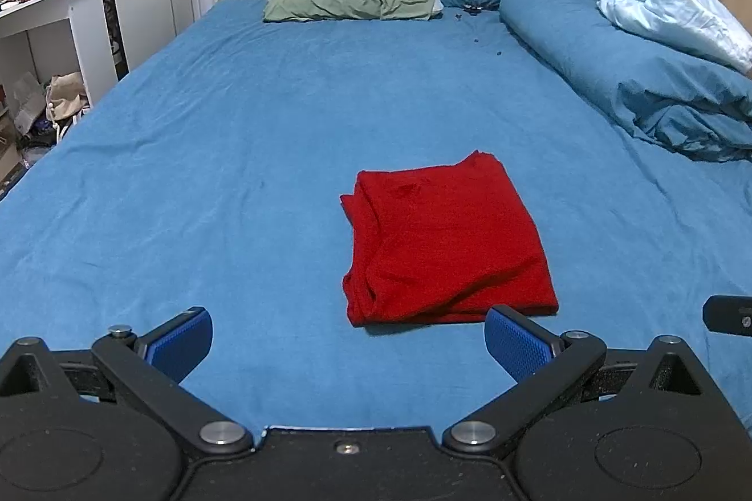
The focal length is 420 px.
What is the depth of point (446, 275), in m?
0.44
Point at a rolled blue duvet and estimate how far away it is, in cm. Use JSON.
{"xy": [638, 75], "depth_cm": 67.6}
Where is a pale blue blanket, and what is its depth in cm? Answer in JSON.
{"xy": [678, 12], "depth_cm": 62.5}
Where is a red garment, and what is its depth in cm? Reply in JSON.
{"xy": [444, 243], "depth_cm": 47.6}
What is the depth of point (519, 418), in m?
0.06
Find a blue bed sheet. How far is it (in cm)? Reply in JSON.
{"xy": [239, 138], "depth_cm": 73.4}
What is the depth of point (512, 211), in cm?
50.7
